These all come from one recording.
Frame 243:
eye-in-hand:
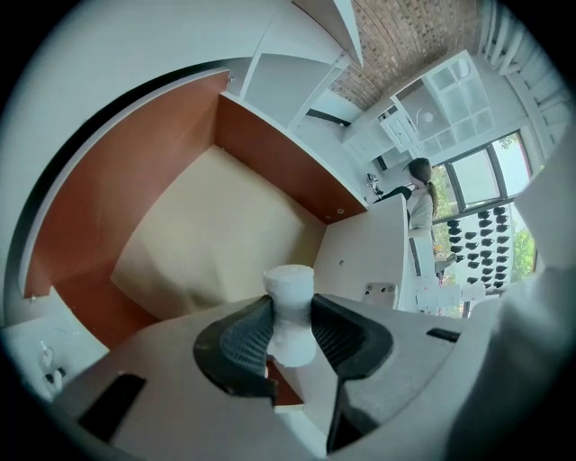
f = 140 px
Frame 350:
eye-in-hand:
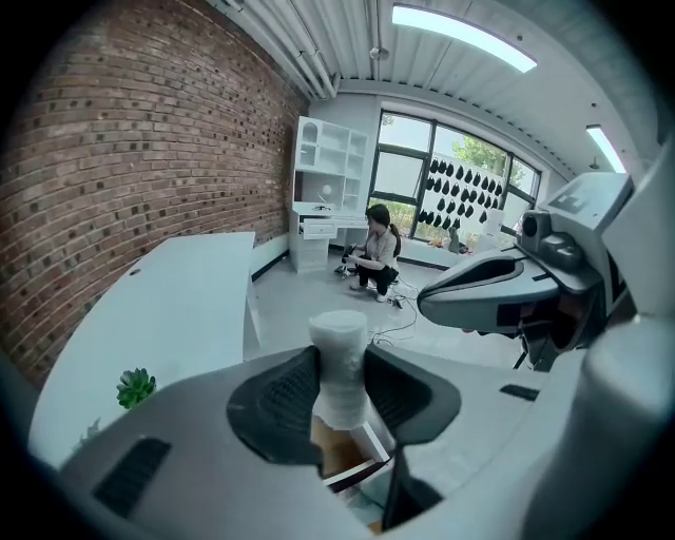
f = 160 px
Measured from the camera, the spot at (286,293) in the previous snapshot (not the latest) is 9.6 centimeters away.
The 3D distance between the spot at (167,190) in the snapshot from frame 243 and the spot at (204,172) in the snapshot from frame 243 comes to 6.4 centimeters.
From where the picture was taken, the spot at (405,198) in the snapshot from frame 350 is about 259.1 centimeters away.
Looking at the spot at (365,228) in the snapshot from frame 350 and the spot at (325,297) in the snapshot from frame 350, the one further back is the spot at (365,228) in the snapshot from frame 350.
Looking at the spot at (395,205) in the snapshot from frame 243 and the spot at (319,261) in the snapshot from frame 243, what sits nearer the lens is the spot at (395,205) in the snapshot from frame 243.
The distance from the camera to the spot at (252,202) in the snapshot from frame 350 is 150.5 centimeters.
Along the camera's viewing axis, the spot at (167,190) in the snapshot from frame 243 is 15.8 centimeters out.
